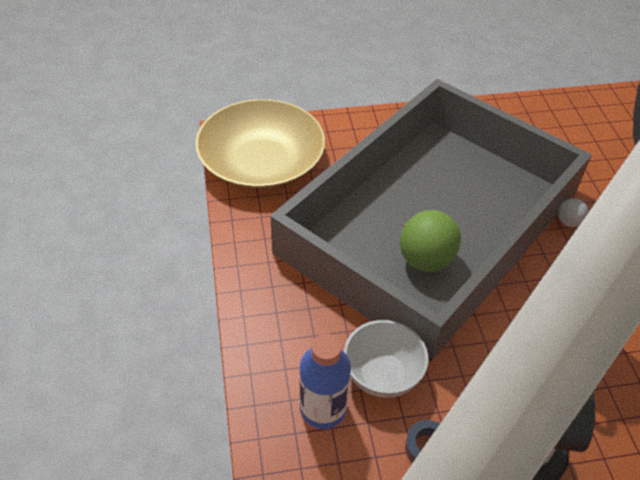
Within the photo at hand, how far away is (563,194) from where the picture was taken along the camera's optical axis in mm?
997

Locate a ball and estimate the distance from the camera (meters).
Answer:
[572,212], 0.997 meters

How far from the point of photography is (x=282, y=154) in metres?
1.104

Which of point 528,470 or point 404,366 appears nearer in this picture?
point 528,470

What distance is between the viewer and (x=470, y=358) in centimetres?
88.0

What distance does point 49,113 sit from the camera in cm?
230.7

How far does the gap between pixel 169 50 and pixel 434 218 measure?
1869 millimetres

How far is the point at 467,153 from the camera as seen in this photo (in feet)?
3.659

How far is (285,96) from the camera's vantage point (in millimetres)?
2388

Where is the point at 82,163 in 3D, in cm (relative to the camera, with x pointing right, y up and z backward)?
(-70.7, 22.8, -216.2)

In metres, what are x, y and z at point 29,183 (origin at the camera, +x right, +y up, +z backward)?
(-0.841, 0.164, -2.103)

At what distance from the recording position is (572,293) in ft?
1.238

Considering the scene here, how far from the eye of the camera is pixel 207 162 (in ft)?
3.461

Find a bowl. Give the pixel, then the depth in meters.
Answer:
[386, 358], 0.873 meters

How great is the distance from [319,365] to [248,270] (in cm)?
25.6

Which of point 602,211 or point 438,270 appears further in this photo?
point 438,270

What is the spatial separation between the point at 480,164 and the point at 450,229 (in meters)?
0.227

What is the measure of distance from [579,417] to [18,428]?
1.325 meters

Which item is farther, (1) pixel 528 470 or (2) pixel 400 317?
(2) pixel 400 317
